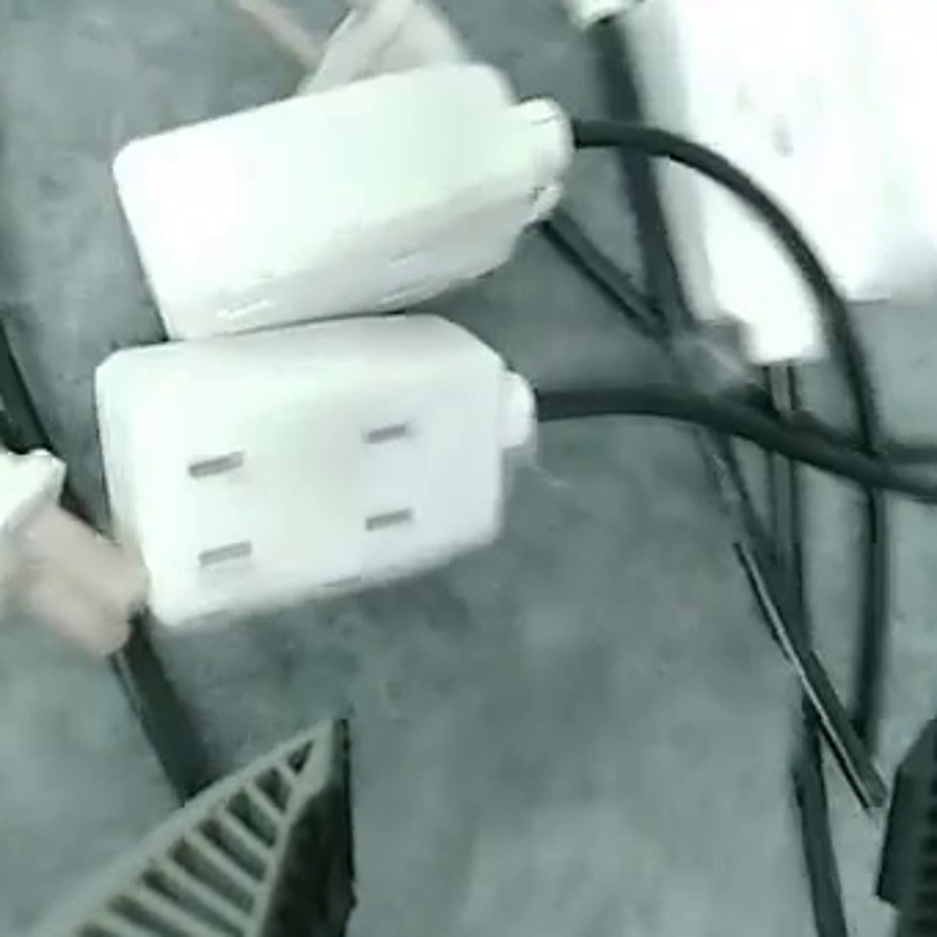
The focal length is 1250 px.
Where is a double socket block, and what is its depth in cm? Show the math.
Position in the image: (315, 472)
Edge pixels: (107, 495), (533, 436)
Span in the image = sqrt((533 - 107)^2 + (495 - 436)^2) = 430 px
True span ≈ 5.1 cm
Distance = focal length * true span / span in the image = 1250 * 5.1 / 430 = 14.8 cm
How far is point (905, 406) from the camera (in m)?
0.173
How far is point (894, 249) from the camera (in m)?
0.162
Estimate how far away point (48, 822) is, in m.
0.153
